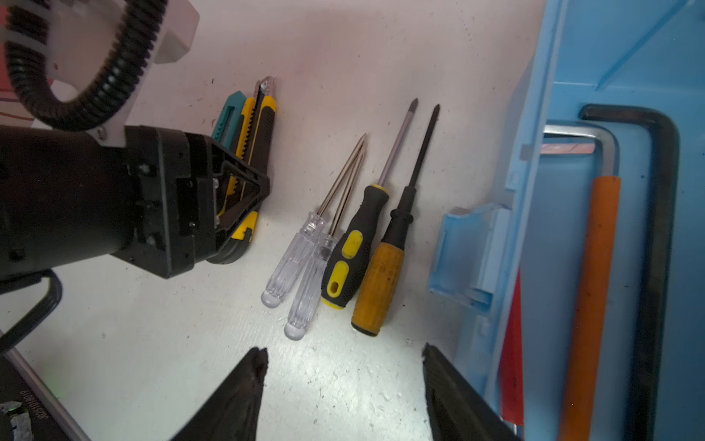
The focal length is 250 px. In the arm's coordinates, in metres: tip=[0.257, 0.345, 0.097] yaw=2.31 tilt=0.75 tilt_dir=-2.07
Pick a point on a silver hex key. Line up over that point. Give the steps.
Silver hex key: at (607, 145)
Where the gripper would land: (365, 329)
Gap right in the image ≈ 0.149 m
Gap up in the image ≈ 0.101 m
Image right, in the arm's axes = (cos(yaw), sin(yaw)) = (cos(2.31), sin(2.31)) = (-0.674, 0.739)
Image up, in the arm's axes = (-sin(yaw), cos(yaw)) = (-0.739, -0.674)
Move = gap right * image right + gap up * image up = 0.149 * (-0.674, 0.739) + 0.101 * (-0.739, -0.674) = (-0.175, 0.042) m
Target = tip + move = (0.257, 0.345) + (-0.175, 0.042) = (0.082, 0.387) m
Distance to move = sqrt((-0.175)^2 + 0.042^2) = 0.180 m
Lined up before moving (within 0.02 m)? 0.180 >= 0.02, so no
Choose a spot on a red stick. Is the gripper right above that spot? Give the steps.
Red stick: at (513, 363)
Where the gripper would land: (365, 329)
Gap right in the image ≈ 0.082 m
Gap up in the image ≈ -0.015 m
Image right, in the arm's axes = (cos(yaw), sin(yaw)) = (cos(2.31), sin(2.31)) = (-0.674, 0.739)
Image up, in the arm's axes = (-sin(yaw), cos(yaw)) = (-0.739, -0.674)
Move = gap right * image right + gap up * image up = 0.082 * (-0.674, 0.739) + (-0.015) * (-0.739, -0.674) = (-0.044, 0.071) m
Target = tip + move = (0.257, 0.345) + (-0.044, 0.071) = (0.213, 0.416) m
Distance to move = sqrt((-0.044)^2 + 0.071^2) = 0.084 m
Lined up (within 0.02 m)? 0.084 >= 0.02, so no
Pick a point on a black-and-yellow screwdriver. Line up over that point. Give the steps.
Black-and-yellow screwdriver: at (349, 259)
Where the gripper would land: (365, 329)
Gap right in the image ≈ -0.009 m
Gap up in the image ≈ 0.041 m
Image right, in the arm's axes = (cos(yaw), sin(yaw)) = (cos(2.31), sin(2.31)) = (-0.674, 0.739)
Image up, in the arm's axes = (-sin(yaw), cos(yaw)) = (-0.739, -0.674)
Move = gap right * image right + gap up * image up = -0.009 * (-0.674, 0.739) + 0.041 * (-0.739, -0.674) = (-0.024, -0.034) m
Target = tip + move = (0.257, 0.345) + (-0.024, -0.034) = (0.233, 0.311) m
Distance to move = sqrt((-0.024)^2 + (-0.034)^2) = 0.042 m
Lined up before moving (within 0.02 m)? 0.042 >= 0.02, so no
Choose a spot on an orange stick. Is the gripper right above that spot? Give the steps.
Orange stick: at (595, 286)
Where the gripper would land: (365, 329)
Gap right in the image ≈ 0.127 m
Gap up in the image ≈ 0.025 m
Image right, in the arm's axes = (cos(yaw), sin(yaw)) = (cos(2.31), sin(2.31)) = (-0.674, 0.739)
Image up, in the arm's axes = (-sin(yaw), cos(yaw)) = (-0.739, -0.674)
Move = gap right * image right + gap up * image up = 0.127 * (-0.674, 0.739) + 0.025 * (-0.739, -0.674) = (-0.104, 0.077) m
Target = tip + move = (0.257, 0.345) + (-0.104, 0.077) = (0.153, 0.422) m
Distance to move = sqrt((-0.104)^2 + 0.077^2) = 0.129 m
Lined up (within 0.02 m)? 0.129 >= 0.02, so no
